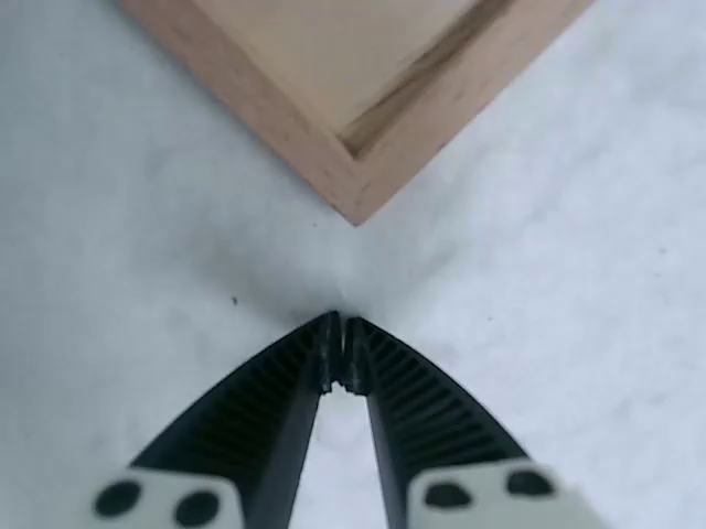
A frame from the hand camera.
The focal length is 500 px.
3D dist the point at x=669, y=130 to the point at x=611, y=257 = 3 cm
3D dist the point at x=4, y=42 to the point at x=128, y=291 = 5 cm
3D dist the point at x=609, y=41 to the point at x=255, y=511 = 10 cm
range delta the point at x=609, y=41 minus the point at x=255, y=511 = 2 cm
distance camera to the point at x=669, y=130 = 10 cm
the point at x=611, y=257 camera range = 11 cm
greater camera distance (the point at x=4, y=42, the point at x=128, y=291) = the point at x=128, y=291
